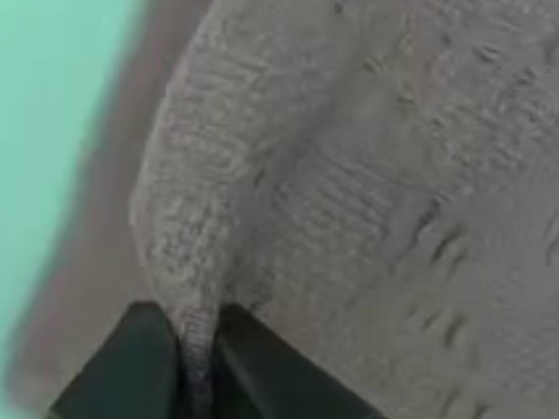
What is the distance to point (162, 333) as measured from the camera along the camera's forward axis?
95 millimetres

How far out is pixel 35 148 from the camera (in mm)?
219

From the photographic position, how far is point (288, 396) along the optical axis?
0.080m

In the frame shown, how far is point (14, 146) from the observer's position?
220 millimetres

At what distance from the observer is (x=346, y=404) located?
0.080 m
